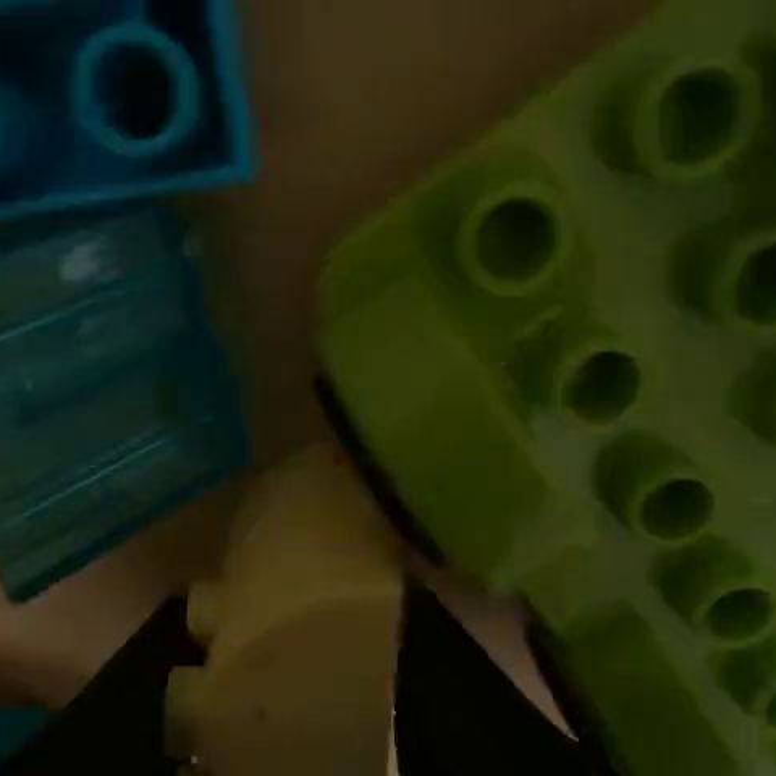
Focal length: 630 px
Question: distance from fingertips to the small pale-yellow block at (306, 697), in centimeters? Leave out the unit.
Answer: 3.0

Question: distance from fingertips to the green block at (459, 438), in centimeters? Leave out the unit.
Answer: 5.2

